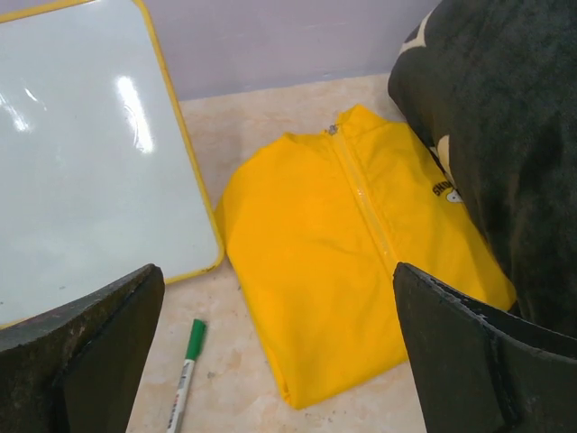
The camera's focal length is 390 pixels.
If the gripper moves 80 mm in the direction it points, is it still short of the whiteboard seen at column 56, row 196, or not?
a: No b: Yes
b
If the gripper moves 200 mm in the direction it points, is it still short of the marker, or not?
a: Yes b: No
b
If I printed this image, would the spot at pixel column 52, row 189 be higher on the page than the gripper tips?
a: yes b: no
a
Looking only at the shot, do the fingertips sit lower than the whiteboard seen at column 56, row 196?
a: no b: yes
b
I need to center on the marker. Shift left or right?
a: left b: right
a
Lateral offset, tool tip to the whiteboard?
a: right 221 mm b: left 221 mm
b
